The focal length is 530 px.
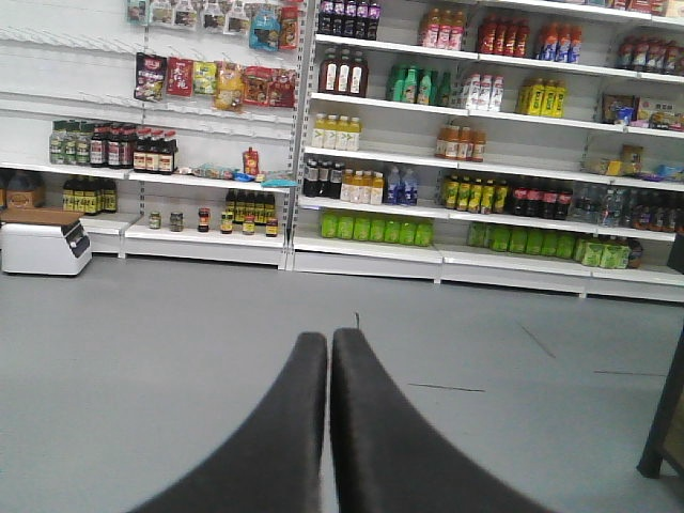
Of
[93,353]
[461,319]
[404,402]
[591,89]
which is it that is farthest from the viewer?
[591,89]

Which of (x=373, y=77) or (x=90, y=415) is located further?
(x=373, y=77)

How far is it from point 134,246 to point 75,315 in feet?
2.502

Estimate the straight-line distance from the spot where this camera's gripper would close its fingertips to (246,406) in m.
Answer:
1.684

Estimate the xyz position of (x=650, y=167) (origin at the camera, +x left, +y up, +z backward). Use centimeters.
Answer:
(-199.0, 41.8, -332.0)

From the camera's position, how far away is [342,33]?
2794mm

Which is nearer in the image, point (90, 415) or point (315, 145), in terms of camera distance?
point (90, 415)

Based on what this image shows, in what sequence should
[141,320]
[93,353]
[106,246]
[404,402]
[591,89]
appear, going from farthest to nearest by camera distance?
[591,89] → [106,246] → [141,320] → [93,353] → [404,402]

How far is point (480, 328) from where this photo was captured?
2.529 metres

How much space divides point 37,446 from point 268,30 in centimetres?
236.2

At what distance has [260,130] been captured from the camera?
314.5 centimetres

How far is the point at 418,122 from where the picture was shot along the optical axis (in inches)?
125.09

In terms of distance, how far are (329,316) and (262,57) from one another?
1.582m

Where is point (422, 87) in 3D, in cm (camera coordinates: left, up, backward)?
(-50.1, 79.9, -287.6)

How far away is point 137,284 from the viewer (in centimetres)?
255.4

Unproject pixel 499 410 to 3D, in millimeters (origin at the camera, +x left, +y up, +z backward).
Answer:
(-588, -615, -1851)

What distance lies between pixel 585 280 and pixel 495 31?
151.6 cm

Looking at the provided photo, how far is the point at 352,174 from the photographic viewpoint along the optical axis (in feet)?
9.800

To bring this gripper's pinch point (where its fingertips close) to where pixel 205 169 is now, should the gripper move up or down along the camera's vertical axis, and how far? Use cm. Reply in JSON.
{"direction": "up", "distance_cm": 39.3}

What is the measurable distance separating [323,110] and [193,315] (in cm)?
146.9

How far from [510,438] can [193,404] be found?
1.010m

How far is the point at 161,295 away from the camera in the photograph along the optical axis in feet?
8.111

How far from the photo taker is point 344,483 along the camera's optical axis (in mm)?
90

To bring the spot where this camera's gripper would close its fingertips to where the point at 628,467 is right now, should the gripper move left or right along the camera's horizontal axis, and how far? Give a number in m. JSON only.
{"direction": "right", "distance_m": 0.909}

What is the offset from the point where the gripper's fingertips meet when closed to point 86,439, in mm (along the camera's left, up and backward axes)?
(671, -534, -1343)

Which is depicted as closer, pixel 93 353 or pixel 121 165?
pixel 93 353

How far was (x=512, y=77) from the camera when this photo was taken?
3.121 metres
